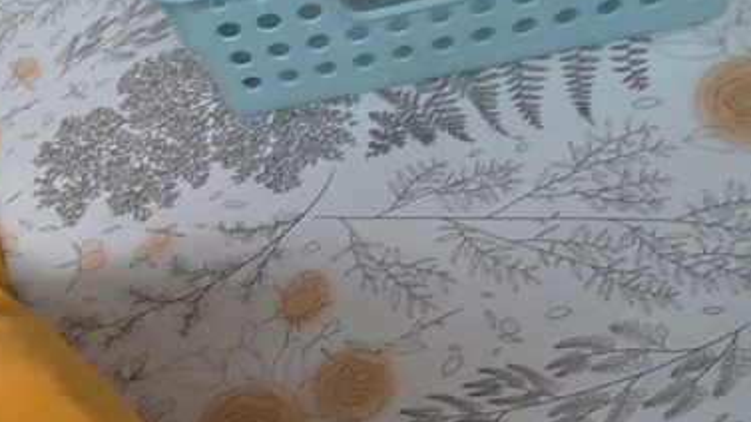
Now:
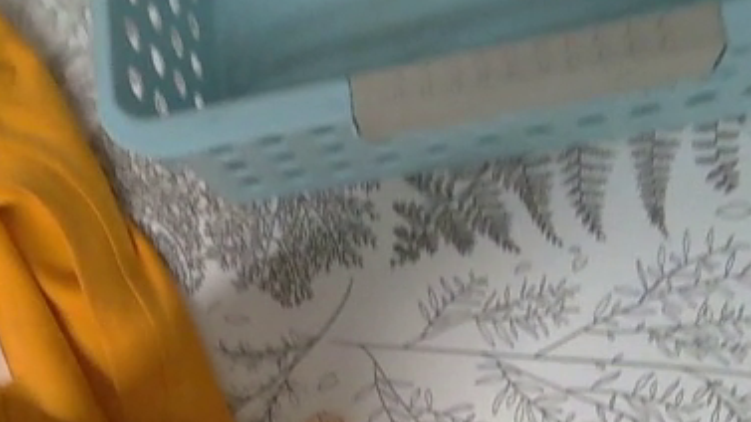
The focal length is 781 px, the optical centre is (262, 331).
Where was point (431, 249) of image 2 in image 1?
[400, 144]
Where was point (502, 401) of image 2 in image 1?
[460, 252]
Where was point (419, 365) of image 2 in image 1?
[389, 230]
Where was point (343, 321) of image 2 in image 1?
[325, 201]
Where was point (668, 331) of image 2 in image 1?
[597, 192]
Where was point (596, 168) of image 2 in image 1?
[534, 79]
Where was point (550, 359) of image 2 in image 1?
[500, 219]
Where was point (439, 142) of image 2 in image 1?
[404, 40]
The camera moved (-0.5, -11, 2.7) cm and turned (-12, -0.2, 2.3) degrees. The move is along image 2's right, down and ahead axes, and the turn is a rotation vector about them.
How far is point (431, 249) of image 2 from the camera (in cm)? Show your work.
In image 1: (400, 144)
Lens distortion: small
Without the rotation = (400, 144) rotated by (12, 0.2, -2.3) degrees = (402, -47)
Parallax in y = -47 − 249 = -296 px
Pixels from centre = -47 − 331 = -378 px
Depth = (focal length × move down − pixels from centre × move ahead) ÷ parallax = (781 × (-11) − (-378) × 2.7) ÷ (-296) = (-8591 − (-1020.6)) ÷ (-296) = -7570.4 ÷ (-296) = 25.6 cm
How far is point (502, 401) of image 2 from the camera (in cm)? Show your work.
In image 1: (460, 252)
Lens distortion: small
Without the rotation = (460, 252) rotated by (12, 0.2, -2.3) degrees = (465, 72)
Parallax in y = 72 − 401 = -329 px
Pixels from centre = 72 − 331 = -259 px
Depth = (focal length × move down − pixels from centre × move ahead) ÷ parallax = (781 × (-11) − (-259) × 2.7) ÷ (-329) = (-8591 − (-699.3)) ÷ (-329) = -7891.7 ÷ (-329) = 24.0 cm
